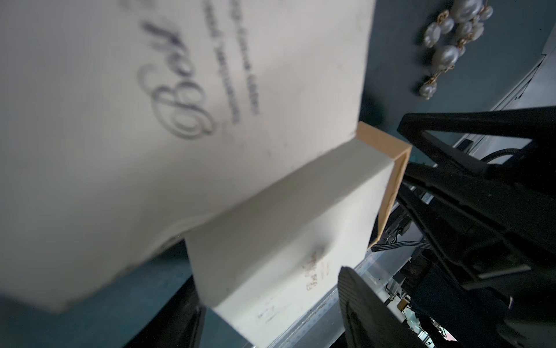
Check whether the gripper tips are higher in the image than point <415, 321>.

Yes.

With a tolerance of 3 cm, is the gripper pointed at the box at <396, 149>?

no

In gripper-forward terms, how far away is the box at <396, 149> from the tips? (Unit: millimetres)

23 mm.

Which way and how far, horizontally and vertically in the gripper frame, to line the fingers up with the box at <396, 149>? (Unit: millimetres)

Right: 56 mm and up: 55 mm.

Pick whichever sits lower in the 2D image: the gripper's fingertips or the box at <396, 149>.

The gripper's fingertips.

